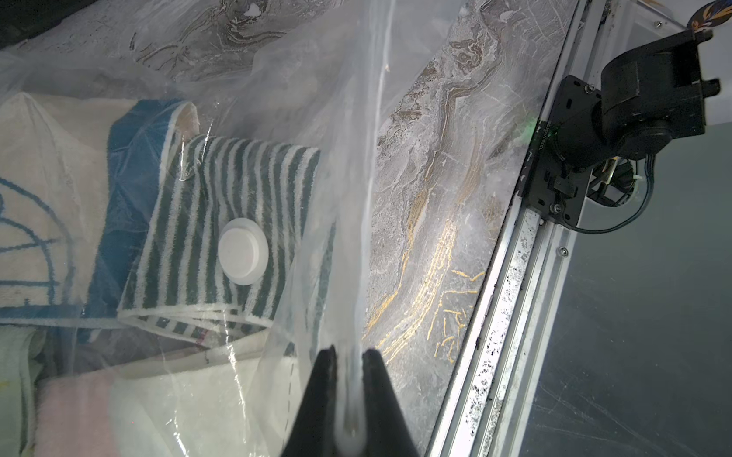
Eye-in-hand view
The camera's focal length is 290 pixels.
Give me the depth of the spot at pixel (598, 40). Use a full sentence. The spot at pixel (598, 40) lies at roughly 17.2 inches from the camera.
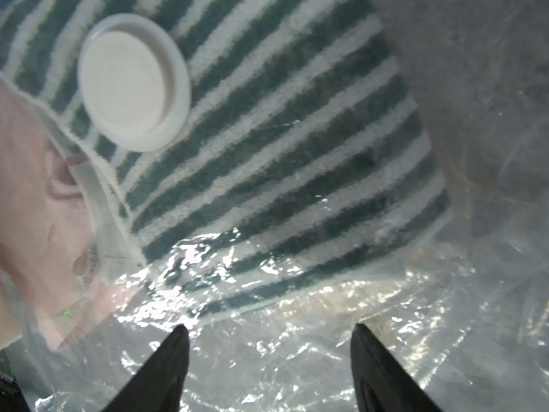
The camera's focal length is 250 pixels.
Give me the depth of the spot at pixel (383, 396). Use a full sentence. The spot at pixel (383, 396) lies at roughly 2.8 inches from the camera.
